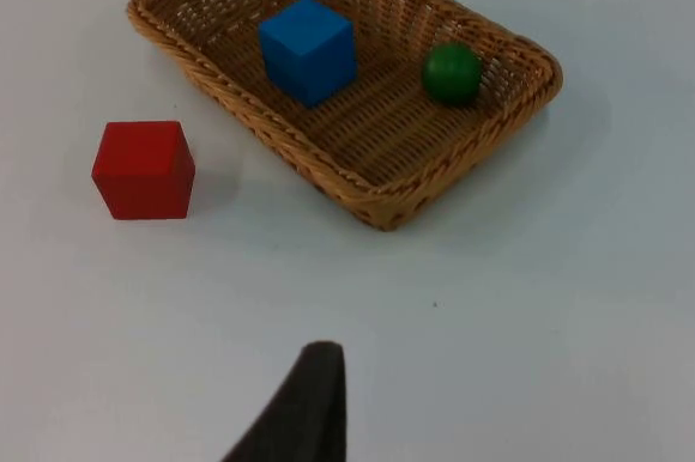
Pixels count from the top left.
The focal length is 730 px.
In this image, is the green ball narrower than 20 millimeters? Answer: Nope.
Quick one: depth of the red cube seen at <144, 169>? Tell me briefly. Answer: About 457 millimeters.
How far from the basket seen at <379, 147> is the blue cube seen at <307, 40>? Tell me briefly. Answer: Roughly 90 millimeters.
